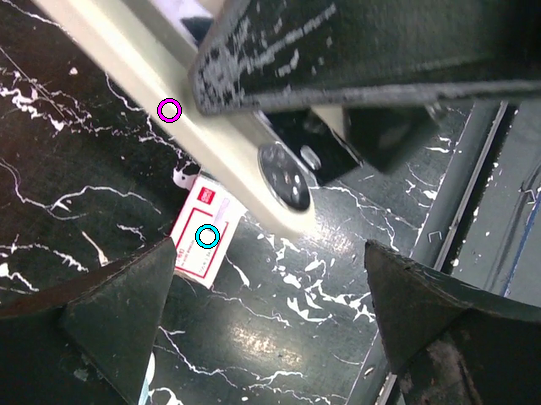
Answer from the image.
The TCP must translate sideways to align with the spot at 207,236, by 4 cm left.
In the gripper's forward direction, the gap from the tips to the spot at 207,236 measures 5 cm.
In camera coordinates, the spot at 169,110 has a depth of 9 cm.
